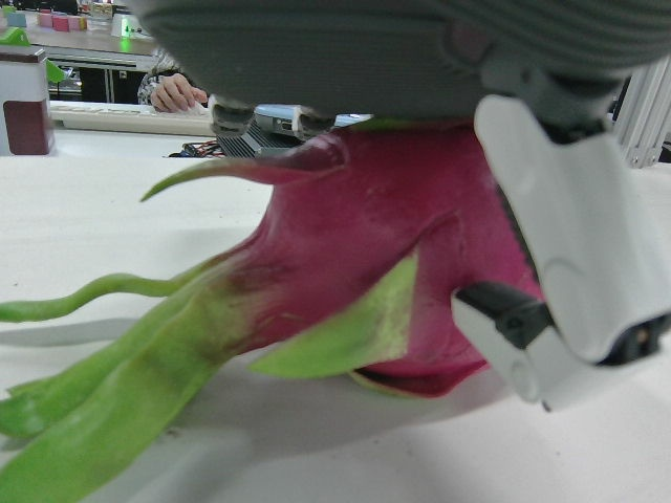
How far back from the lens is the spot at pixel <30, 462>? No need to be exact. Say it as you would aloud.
one hundred fifteen millimetres
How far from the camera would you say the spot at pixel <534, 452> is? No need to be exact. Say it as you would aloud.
one hundred sixty-seven millimetres
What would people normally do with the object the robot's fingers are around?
Eat it
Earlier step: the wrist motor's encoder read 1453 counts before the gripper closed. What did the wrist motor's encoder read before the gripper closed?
1453 counts
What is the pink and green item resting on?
The dragon fruit is resting on a white table.
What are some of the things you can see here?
Dragon fruit, robot gripper, white table, a person's hand
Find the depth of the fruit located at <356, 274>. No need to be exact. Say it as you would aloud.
one hundred thirty-eight millimetres
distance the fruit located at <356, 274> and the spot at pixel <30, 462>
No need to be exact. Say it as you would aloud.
ninety-three millimetres
